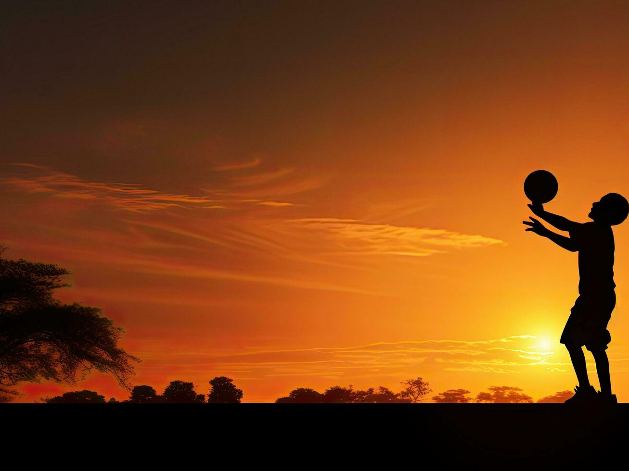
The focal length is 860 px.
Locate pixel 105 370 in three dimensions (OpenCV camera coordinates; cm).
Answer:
(-906, 590, 3852)

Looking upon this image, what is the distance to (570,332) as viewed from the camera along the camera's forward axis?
6.38 meters

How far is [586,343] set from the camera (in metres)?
6.34

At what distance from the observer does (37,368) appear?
3904cm

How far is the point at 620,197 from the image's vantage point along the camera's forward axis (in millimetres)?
6705

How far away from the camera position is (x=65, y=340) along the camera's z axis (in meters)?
38.8

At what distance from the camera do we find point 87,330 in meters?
38.8

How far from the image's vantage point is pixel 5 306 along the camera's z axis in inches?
1523

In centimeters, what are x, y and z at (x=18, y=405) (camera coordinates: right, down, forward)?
(-189, 109, 572)

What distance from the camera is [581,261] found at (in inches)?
257

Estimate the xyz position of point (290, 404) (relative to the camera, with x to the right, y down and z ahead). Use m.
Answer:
(-0.16, 1.20, 6.16)

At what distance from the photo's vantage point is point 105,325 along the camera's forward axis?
3939 centimetres
